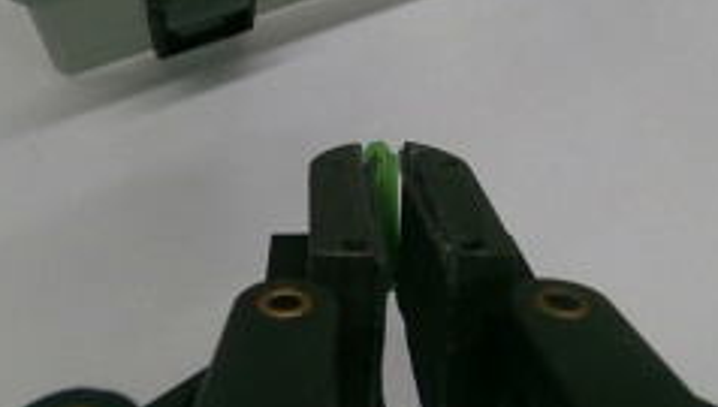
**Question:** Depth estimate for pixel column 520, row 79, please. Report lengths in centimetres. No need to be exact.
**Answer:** Approximately 18 cm.

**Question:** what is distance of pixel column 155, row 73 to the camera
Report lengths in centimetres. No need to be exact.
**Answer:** Approximately 17 cm.

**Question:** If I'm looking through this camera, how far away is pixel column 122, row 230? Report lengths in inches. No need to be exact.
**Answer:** Approximately 6 in.

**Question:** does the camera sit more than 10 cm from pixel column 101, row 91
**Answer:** Yes.

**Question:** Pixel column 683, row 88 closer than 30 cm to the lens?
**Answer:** Yes.

